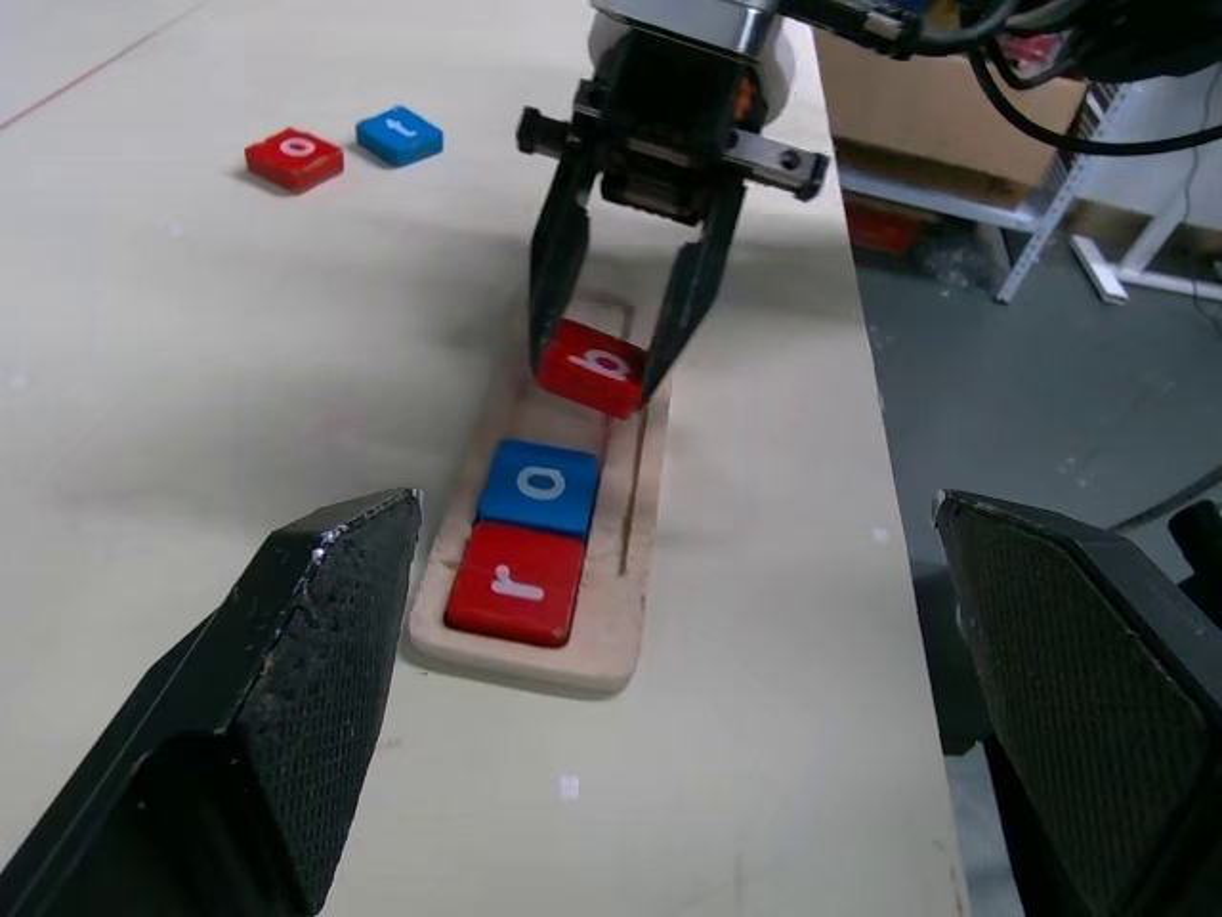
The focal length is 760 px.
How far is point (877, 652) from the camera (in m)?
0.227
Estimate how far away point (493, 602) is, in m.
0.205
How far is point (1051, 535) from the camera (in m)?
0.079
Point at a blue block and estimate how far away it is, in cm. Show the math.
Location: (541, 486)
Edge pixels: (489, 478), (594, 497)
Apparent size = sqrt((594 - 489)^2 + (497 - 478)^2) = 107 px
Physical size ≈ 3.3 cm
Distance from the camera = focal length * physical size / apparent size = 760 * 3.3 / 107 = 23.4 cm
